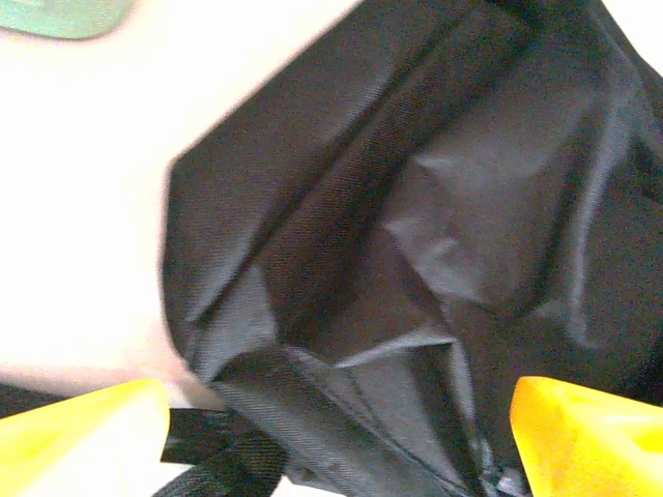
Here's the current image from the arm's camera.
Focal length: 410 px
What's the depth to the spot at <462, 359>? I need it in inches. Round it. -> 7 inches.
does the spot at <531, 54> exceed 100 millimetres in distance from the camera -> Yes.
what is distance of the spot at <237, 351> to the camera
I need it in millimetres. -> 160 millimetres.
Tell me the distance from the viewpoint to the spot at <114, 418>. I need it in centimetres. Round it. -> 7 centimetres.
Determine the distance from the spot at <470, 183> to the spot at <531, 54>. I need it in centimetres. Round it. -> 9 centimetres.
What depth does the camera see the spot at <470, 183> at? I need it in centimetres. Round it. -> 19 centimetres.
